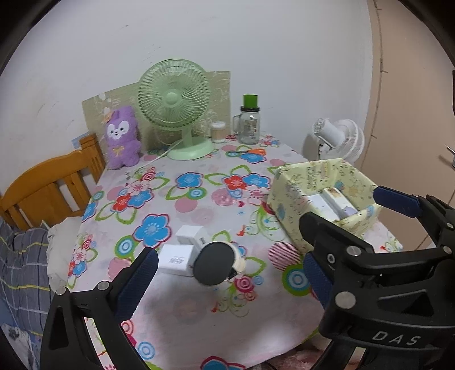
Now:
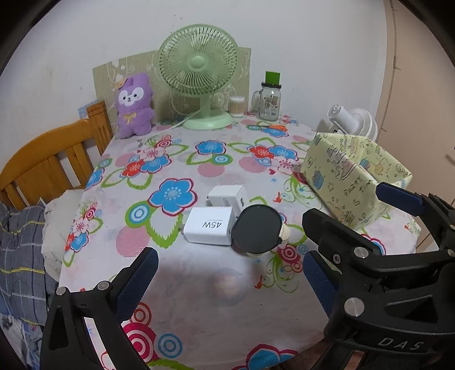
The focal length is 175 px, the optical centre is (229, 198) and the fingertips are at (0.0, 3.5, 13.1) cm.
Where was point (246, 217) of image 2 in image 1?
[205, 253]
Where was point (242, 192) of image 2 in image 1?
[201, 232]
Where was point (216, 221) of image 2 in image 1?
[180, 257]
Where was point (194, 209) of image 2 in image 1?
[165, 246]
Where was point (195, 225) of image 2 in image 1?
[164, 261]
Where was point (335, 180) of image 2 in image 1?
[293, 214]
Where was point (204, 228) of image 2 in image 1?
[170, 263]
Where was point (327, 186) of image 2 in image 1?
[288, 218]
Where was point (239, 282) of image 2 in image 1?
[199, 306]
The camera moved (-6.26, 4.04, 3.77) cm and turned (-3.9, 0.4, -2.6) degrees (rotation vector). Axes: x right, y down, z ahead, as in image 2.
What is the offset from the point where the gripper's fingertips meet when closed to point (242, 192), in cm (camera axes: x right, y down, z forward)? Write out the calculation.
In image 1: (201, 232)
Lens distortion: small
Corrected for the turn = (201, 232) rotated by (3.9, -0.4, 2.6) degrees = (199, 219)
Disparity in x = 199 - 242 = -43 px
Pixels from centre = 199 - 229 = -30 px
Depth = (focal length × move right - pixels from centre × move ahead) / disparity = (175 × (-6.26) - (-30) × 3.77) / (-43) = (-1095.5 - (-113.1)) / (-43) = -982.4 / (-43) = 22.8 cm
Right of the camera = (x - centre x) × depth / focal length = (242 - 229) × 22.8 / 175 = 1.7 cm
Down from the camera = (y - centre y) × depth / focal length = (192 - 198) × 22.8 / 175 = -0.8 cm
Offset = (right, down, depth) - fingertips = (1.7, -0.8, 22.8) - (0.0, 3.5, 13.1) = (1.7, -4.3, 9.7) cm
Between the fingers? no
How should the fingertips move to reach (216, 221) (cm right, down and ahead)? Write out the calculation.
In image 1: (180, 257)
Lens distortion: too large to triangulate
Estimated depth ≈ 20.8 cm
Right of the camera = (x - centre x) × depth / focal length = (216 - 229) × 20.8 / 175 = -1.5 cm
Down from the camera = (y - centre y) × depth / focal length = (221 - 198) × 20.8 / 175 = 2.7 cm
Offset = (right, down, depth) - fingertips = (-1.5, 2.7, 20.8) - (0.0, 3.5, 13.1) = (-1.5, -0.8, 7.7) cm
Between the fingers? no
